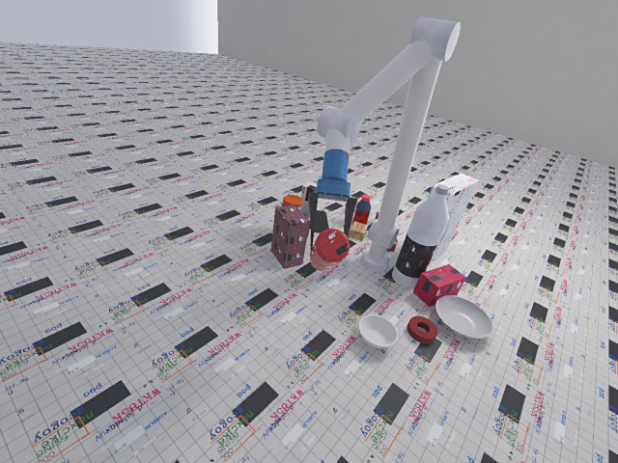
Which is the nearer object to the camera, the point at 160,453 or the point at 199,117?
the point at 160,453

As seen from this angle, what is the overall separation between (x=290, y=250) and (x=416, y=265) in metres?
0.360

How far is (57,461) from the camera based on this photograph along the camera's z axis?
49.2 centimetres

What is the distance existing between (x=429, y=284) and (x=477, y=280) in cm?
26.4

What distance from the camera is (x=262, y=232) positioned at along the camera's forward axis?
108.8 centimetres

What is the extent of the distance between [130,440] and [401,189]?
76.0 cm

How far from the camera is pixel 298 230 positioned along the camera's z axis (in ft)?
2.920

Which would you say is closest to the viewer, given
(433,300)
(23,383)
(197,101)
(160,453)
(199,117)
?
(160,453)

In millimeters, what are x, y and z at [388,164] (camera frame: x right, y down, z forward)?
(459, -386, 1860)

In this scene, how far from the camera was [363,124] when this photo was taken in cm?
256.9

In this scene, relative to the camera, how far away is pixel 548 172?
220.8cm

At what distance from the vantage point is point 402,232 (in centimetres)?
122.5

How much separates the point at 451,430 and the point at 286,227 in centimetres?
58.2

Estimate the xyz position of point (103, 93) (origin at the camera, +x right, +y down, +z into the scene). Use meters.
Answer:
(-1.427, -0.964, 2.247)

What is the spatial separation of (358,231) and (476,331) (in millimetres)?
463

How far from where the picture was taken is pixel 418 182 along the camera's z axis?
5.532 ft

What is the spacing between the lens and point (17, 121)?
62.91 inches

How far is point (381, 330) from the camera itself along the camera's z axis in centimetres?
79.5

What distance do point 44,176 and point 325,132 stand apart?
1129 mm

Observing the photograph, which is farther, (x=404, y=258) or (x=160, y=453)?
(x=404, y=258)

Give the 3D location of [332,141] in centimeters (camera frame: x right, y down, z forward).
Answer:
(4.9, -18.6, 66.7)

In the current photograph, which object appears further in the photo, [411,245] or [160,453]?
[411,245]

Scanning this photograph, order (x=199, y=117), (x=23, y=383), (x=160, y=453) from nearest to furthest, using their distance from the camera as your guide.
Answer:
(x=160, y=453)
(x=23, y=383)
(x=199, y=117)
